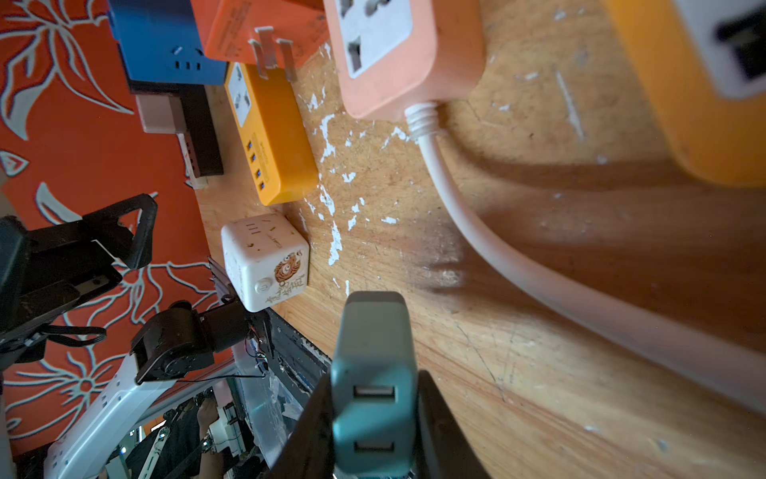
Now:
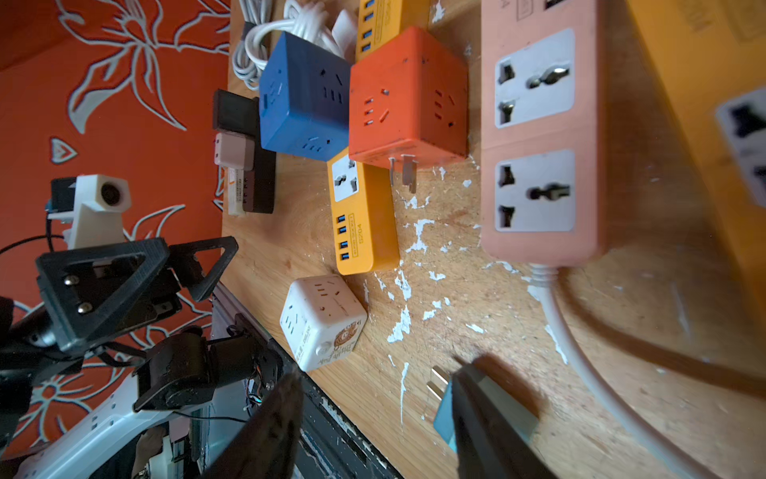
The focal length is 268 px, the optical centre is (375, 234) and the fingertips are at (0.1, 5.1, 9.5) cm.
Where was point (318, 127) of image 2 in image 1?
[170, 30]
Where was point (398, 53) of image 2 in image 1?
out of view
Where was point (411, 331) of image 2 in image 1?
[343, 246]
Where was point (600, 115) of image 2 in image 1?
out of view
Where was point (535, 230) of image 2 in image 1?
[381, 55]
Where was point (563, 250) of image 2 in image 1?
[410, 66]
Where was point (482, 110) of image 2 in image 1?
out of view
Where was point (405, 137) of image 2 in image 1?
out of view
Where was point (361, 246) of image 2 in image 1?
[268, 167]
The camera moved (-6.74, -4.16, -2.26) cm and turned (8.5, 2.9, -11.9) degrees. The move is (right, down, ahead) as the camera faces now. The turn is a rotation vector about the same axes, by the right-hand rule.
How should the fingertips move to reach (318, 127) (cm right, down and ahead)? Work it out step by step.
Match in image 1: (170, 30)
Lens distortion: small
Without the rotation = (170, 30) rotated by (-8.5, -2.9, 11.9) degrees = (211, 46)
Parallax in x = 211 − 318 = -107 px
Pixels from centre = 211 − 375 = -164 px
Depth = (focal length × move right − pixels from centre × move ahead) ÷ parallax = (268 × (-6.74) − (-164) × (-2.26)) ÷ (-107) = (-1806.32 − 370.64) ÷ (-107) = -2176.96 ÷ (-107) = 20.3 cm
Right of the camera ≈ -4.3 cm
Down from the camera ≈ -7.5 cm
From the fingertips = (right, down, depth) − fingertips = (-4.3, -7.5, 20.3) − (0.1, 5.1, 9.5) = (-4.4, -12.6, 10.8) cm
Would closing now pinch that exact spot? no
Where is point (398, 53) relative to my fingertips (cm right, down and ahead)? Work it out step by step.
Match in image 1: out of view, so can't triangulate
Depth ≈ 15.2 cm
Right of the camera ≈ 1.3 cm
Down from the camera ≈ -9.5 cm
From the fingertips = (right, down, depth) − fingertips = (1.3, -9.5, 15.2) − (0.1, 5.1, 9.5) = (1.2, -14.6, 5.7) cm
Would closing now pinch that exact spot? no
